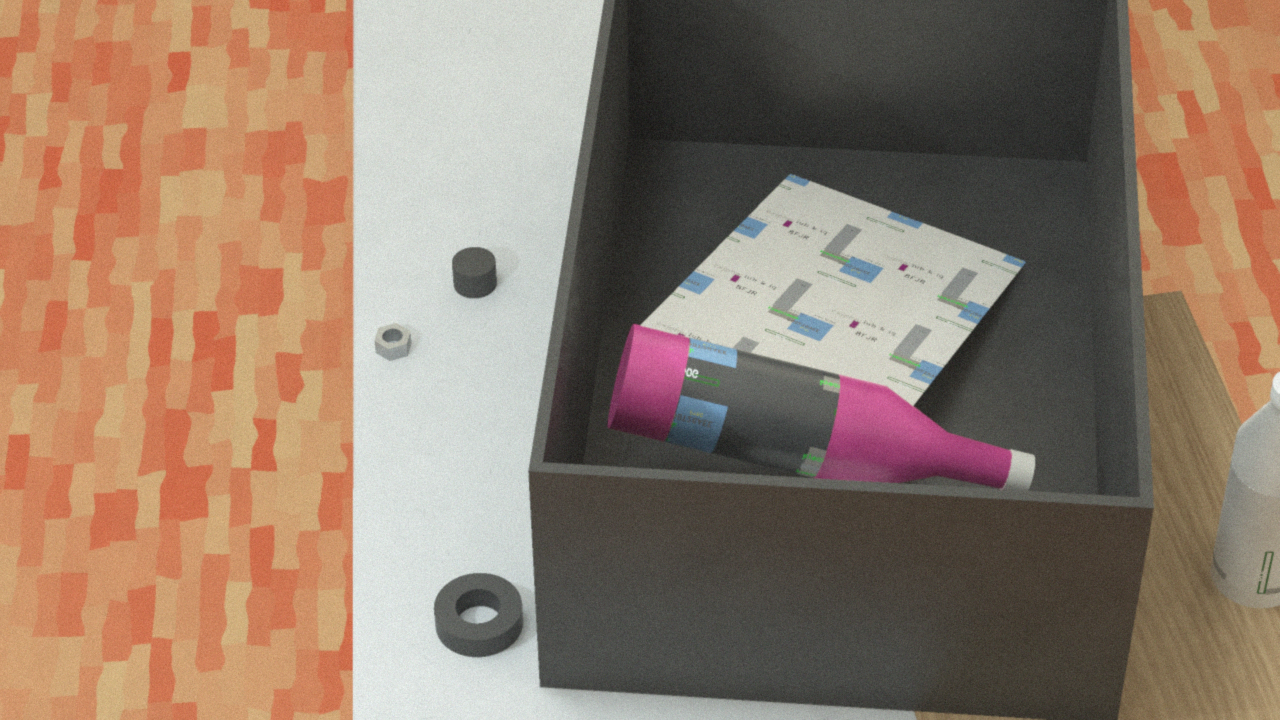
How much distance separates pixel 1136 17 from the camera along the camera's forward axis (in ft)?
12.456

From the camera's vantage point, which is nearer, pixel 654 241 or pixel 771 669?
pixel 771 669

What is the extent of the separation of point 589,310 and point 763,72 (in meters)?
0.331

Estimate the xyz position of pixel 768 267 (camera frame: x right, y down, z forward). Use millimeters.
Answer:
(100, -72, 2250)

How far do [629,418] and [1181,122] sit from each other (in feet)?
5.925

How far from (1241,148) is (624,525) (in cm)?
192.0

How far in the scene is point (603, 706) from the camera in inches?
78.69

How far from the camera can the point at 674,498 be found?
6.107 feet

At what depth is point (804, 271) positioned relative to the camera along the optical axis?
225.3 cm

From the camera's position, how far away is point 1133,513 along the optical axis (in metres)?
1.833

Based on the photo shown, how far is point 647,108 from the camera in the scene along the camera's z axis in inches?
94.57

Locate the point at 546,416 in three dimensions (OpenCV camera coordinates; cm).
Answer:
(-6.1, 3.7, 189.1)

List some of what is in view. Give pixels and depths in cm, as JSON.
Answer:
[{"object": "cap", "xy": [474, 272], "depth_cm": 228.0}, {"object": "nut", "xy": [390, 336], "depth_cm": 225.6}]

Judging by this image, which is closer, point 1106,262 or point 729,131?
point 1106,262

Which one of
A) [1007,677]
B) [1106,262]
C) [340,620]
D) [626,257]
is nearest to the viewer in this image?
[1007,677]

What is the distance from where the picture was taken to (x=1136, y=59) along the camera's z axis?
3734mm

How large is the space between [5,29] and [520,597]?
2.004 m

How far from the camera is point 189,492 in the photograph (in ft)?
10.508
